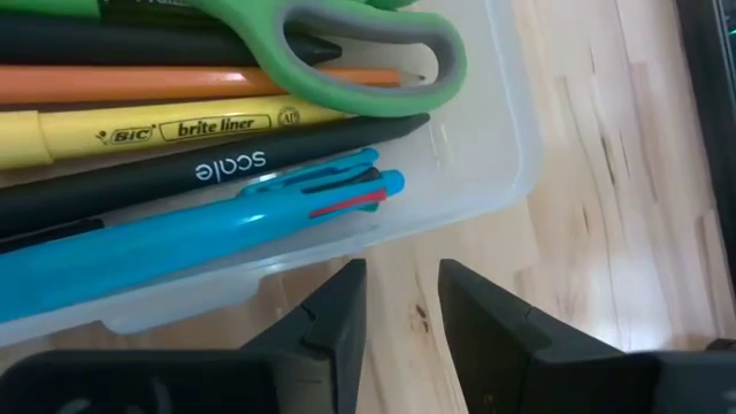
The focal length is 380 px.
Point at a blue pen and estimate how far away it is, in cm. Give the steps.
Pixel: (197, 230)
Opposite edges: (189, 207), (205, 261)
Span in the image = sqrt((205 - 189)^2 + (261 - 207)^2) = 56 px
Real span: about 1.4 cm
Depth = focal length * real span / span in the image = 380 * 1.4 / 56 = 9.5 cm
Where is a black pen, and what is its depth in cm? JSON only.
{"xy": [219, 167], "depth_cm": 9.7}
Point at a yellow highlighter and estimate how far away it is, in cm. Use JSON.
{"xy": [173, 130], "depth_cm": 9.1}
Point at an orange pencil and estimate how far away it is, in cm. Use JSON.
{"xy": [137, 84], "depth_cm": 8.9}
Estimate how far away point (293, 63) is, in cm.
9.8
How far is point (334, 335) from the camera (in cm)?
6.4
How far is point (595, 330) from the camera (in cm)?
19.5
